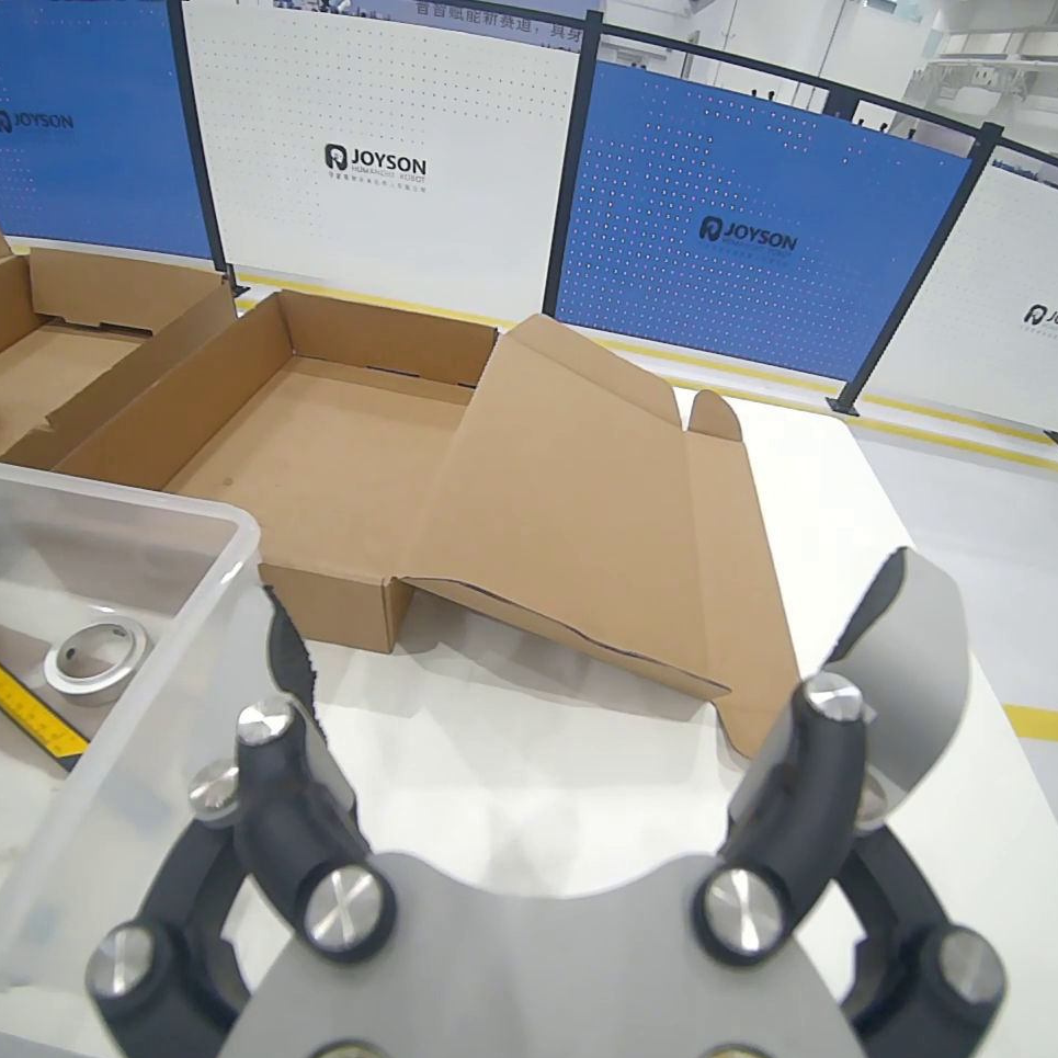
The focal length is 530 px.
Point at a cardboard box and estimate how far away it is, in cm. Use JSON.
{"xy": [553, 500], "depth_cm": 36.0}
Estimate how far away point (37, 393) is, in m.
0.423
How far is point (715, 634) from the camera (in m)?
0.359
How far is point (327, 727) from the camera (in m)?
0.279
